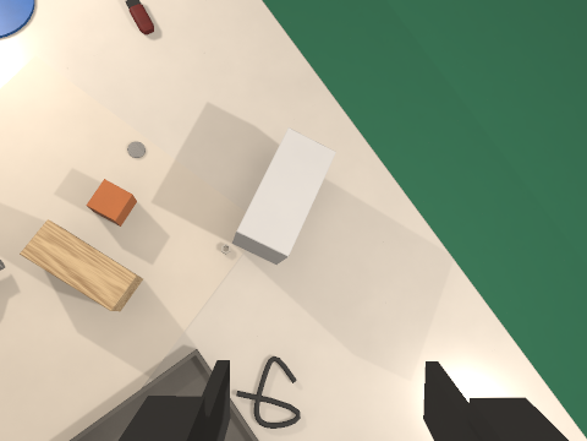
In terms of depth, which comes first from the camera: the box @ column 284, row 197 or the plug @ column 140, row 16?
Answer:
the box
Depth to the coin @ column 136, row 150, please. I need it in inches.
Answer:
about 19.5 inches
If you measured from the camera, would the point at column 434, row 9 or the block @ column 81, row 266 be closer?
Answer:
the block @ column 81, row 266
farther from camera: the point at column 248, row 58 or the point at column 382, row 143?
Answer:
the point at column 382, row 143
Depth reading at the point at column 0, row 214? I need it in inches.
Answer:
about 18.1 inches
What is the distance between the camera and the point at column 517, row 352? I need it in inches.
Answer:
about 21.0 inches
